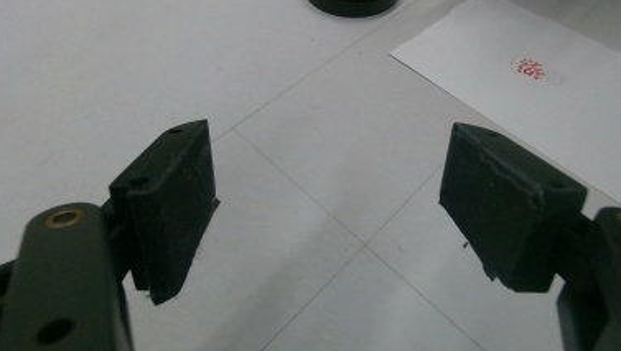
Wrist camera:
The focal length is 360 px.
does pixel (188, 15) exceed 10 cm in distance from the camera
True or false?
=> True.
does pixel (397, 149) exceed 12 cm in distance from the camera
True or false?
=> True.
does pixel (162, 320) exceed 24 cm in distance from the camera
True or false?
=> False.
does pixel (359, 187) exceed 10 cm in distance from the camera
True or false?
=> True.
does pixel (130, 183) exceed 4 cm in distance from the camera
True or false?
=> True.
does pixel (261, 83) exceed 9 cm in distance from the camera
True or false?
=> True.
